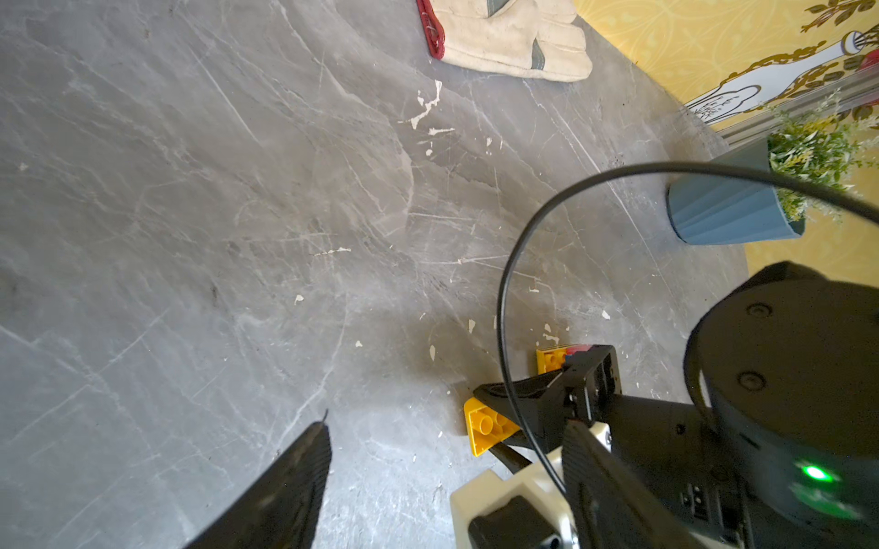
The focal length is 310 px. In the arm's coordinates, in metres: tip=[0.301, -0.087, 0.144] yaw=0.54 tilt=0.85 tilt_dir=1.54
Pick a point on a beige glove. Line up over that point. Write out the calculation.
Beige glove: pixel (511, 37)
Where the gripper would land: (337, 384)
Error right in the picture ≈ 0.153 m
Error up in the picture ≈ 0.328 m
Picture right, in the arm's axes = (cos(yaw), sin(yaw)) = (cos(0.54), sin(0.54)) = (0.858, 0.514)
Picture up, in the arm's axes = (-sin(yaw), cos(yaw)) = (-0.514, 0.858)
Move = error right × picture right + error up × picture up = 0.153 × (0.858, 0.514) + 0.328 × (-0.514, 0.858) = (-0.037, 0.360) m
Goal = tip + move = (0.301, -0.087) + (-0.037, 0.360) = (0.264, 0.273) m
Length of the move = √((-0.037)² + 0.360²) = 0.362 m
Lined up to begin with (within 0.02 m)? 0.362 ≥ 0.02, so no
